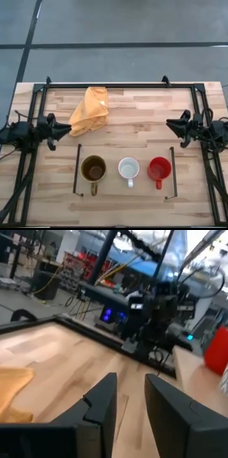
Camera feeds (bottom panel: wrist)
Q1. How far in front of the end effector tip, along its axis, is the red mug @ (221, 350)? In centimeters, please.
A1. Roughly 32.6 centimeters ahead of the tips.

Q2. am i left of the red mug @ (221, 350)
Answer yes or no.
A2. Yes

